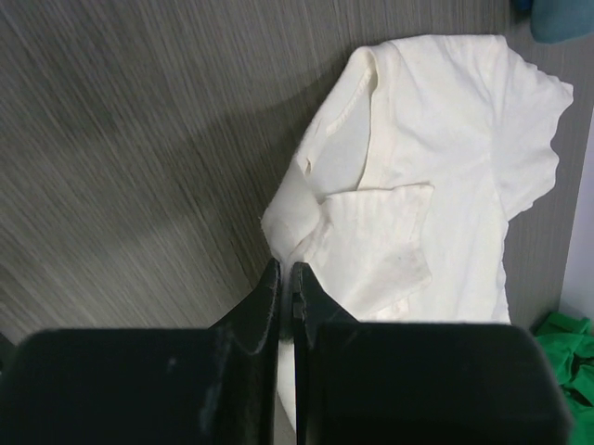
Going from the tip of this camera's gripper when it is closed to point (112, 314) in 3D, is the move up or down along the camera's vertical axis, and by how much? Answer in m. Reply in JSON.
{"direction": "down", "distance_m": 0.036}

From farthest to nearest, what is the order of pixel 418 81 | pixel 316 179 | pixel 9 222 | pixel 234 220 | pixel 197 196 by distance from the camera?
pixel 418 81
pixel 316 179
pixel 234 220
pixel 197 196
pixel 9 222

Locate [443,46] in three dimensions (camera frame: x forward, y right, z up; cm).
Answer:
(29.2, 11.7, 14.4)

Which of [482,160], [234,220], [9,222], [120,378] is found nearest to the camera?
[120,378]

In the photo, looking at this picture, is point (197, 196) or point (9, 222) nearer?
point (9, 222)

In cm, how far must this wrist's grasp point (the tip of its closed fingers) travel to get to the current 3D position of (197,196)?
10.0

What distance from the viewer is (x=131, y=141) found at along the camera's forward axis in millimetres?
192

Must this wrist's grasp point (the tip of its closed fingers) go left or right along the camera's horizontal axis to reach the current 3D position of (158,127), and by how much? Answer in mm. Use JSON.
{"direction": "left", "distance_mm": 73}

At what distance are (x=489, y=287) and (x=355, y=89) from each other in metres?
0.339

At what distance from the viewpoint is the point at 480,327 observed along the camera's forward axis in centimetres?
3.6

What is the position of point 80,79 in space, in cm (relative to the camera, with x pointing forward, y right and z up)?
(17.1, -10.3, 6.9)

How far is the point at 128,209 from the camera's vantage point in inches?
7.95

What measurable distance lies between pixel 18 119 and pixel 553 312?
875mm

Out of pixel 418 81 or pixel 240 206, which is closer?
pixel 240 206

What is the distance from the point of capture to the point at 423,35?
28.2 cm

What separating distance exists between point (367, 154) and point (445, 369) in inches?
10.52

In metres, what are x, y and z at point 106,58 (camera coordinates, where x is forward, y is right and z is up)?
(0.174, -0.093, 0.080)

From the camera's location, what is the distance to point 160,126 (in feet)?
0.649

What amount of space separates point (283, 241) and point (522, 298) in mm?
594

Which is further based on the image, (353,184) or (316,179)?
(353,184)

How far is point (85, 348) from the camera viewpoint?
3.3 cm

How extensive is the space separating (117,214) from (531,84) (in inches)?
16.08

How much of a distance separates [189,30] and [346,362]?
0.668 feet

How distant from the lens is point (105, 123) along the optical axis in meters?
0.183

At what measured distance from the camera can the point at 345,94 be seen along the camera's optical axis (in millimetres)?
255

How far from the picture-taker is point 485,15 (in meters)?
0.320

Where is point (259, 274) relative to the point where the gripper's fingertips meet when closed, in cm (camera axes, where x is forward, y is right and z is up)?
(11.9, -2.5, -1.9)
